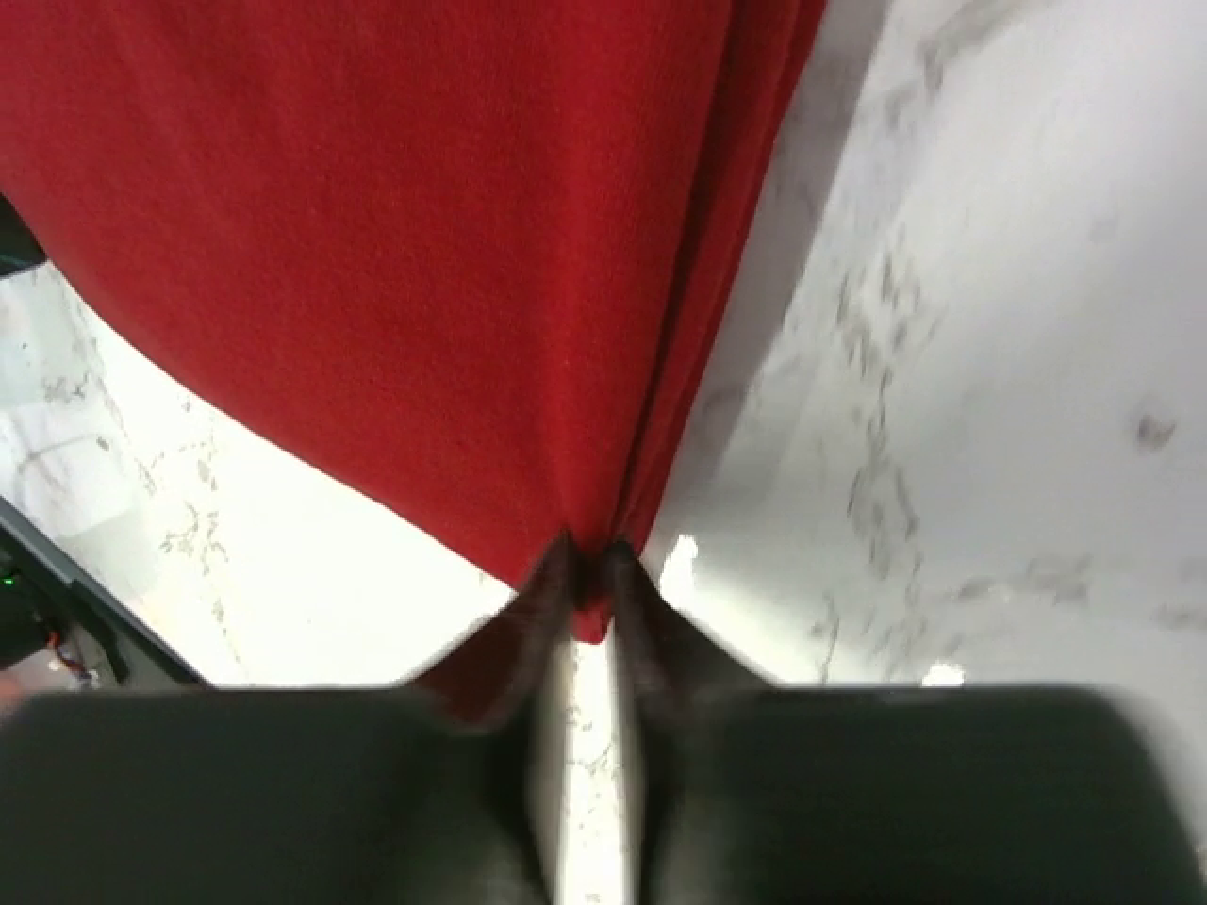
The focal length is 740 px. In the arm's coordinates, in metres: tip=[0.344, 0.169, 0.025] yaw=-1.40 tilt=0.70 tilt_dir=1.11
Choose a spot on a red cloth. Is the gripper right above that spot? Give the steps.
Red cloth: at (429, 236)
Going straight down, the gripper lands at: (594, 553)
Gap right in the picture ≈ -0.044 m
Gap up in the picture ≈ 0.057 m
Picture right, in the arm's axes = (cos(yaw), sin(yaw)) = (cos(-1.40), sin(-1.40)) = (0.170, -0.985)
Picture up, in the arm's axes = (-sin(yaw), cos(yaw)) = (0.985, 0.170)
Move = gap right · picture right + gap up · picture up = -0.044 · (0.170, -0.985) + 0.057 · (0.985, 0.170) = (0.049, 0.053) m
Goal = tip + move = (0.344, 0.169) + (0.049, 0.053) = (0.393, 0.222) m
Length of the move = √(0.049² + 0.053²) = 0.072 m
Lined up (within 0.02 m)? 0.072 ≥ 0.02, so no
